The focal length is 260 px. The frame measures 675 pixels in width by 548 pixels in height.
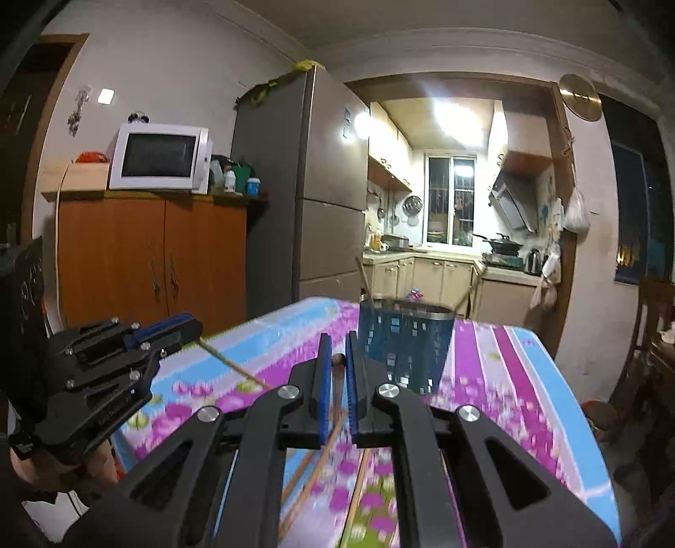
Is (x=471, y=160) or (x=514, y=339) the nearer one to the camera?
(x=514, y=339)

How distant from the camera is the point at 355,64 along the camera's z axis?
4.811 feet

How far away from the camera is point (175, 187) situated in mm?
720

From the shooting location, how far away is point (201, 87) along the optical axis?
38.95 inches

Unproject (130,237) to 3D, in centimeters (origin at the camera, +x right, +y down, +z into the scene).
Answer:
(-68.3, -13.5, 63.6)

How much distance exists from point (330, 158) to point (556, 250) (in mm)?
1410

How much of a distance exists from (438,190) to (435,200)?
0.157 metres

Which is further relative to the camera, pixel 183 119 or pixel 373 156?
pixel 373 156

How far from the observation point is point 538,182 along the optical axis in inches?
65.33

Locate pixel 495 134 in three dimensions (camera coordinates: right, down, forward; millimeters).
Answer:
(1472, -1358, 1820)

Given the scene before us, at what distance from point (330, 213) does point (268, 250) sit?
33.7 cm

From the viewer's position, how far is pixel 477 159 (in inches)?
118.73

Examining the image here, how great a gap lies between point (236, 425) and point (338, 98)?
1406mm

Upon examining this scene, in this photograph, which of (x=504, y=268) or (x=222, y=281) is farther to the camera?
(x=504, y=268)

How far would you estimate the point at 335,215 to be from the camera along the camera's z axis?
1.228 metres

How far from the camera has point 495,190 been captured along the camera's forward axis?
2.375 metres

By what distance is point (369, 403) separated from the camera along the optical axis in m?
0.076

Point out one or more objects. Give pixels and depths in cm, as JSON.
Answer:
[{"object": "holder", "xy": [404, 350], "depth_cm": 36.5}]
